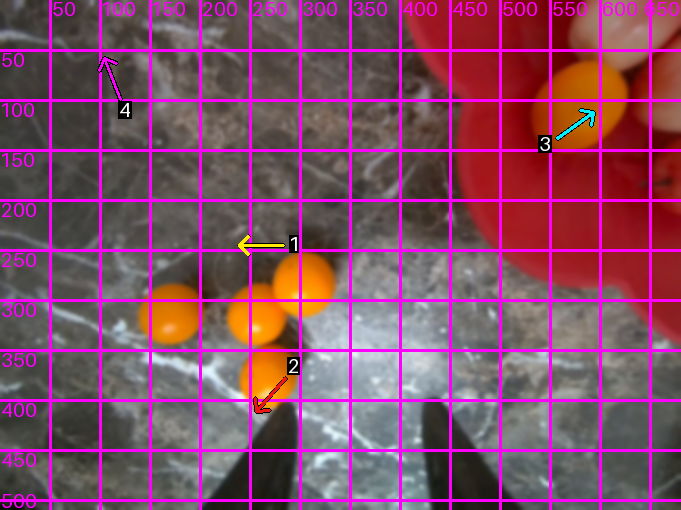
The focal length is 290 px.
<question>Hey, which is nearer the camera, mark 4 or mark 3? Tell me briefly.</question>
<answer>Mark 3.</answer>
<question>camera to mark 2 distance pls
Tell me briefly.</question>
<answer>Its depth is about 205 mm.</answer>
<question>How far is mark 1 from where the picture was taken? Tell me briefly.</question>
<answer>Looks like 183 mm.</answer>
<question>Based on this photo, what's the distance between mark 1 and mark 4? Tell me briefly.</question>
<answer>125 mm</answer>
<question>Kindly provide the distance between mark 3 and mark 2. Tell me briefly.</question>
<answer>About 245 mm apart.</answer>
